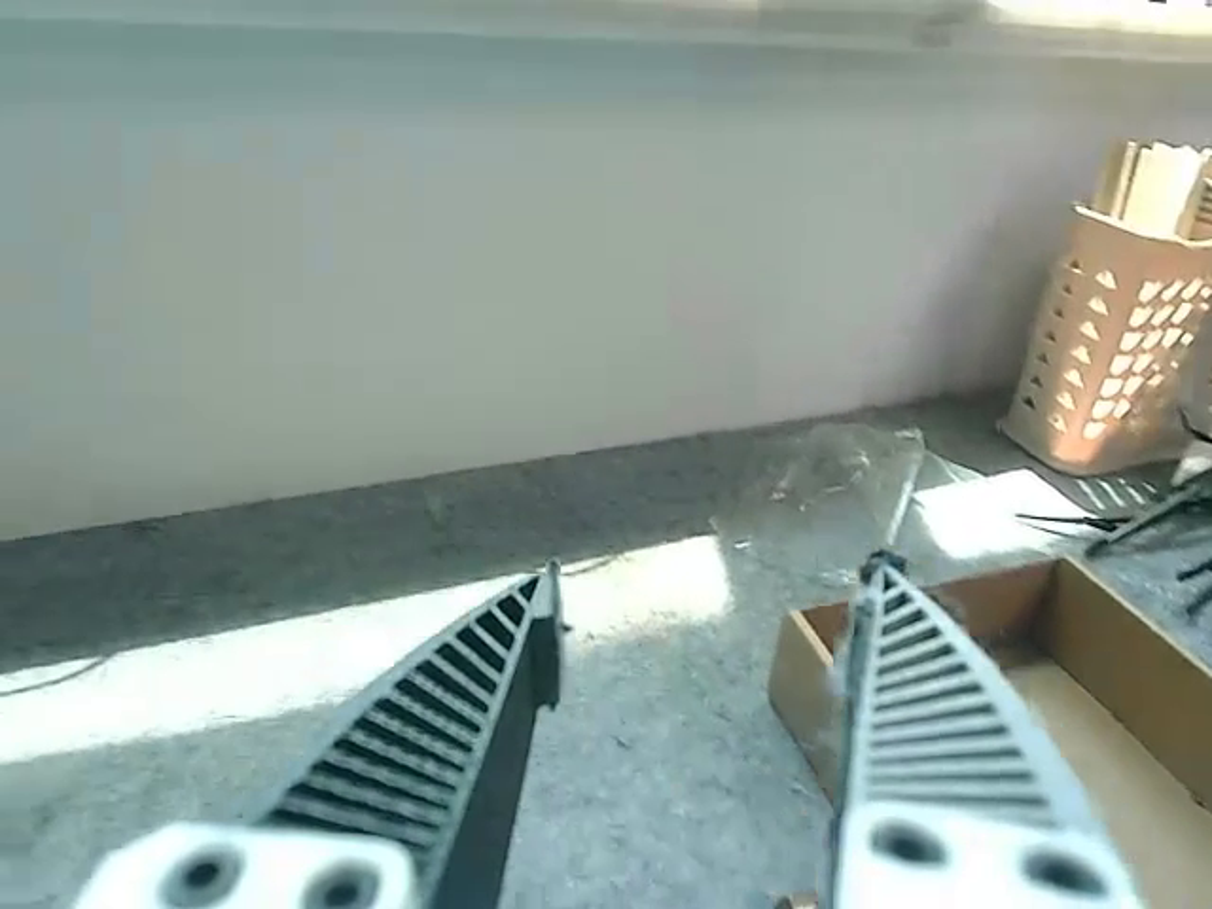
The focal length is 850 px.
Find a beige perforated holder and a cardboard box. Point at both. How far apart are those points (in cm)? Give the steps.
Beige perforated holder: pixel (1125, 298), depth: about 51.5 cm
Cardboard box: pixel (1122, 699), depth: about 37.7 cm
Difference across the image: about 21.9 cm
Depth difference = 51.5 - 37.7 = 13.8 cm
Total distance = sqrt(difference across the image^2 + depth difference^2) = sqrt(21.9^2 + 13.8^2) = 25.9 cm
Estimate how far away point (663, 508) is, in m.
0.50
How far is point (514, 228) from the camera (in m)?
0.46
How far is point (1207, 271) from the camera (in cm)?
51.1
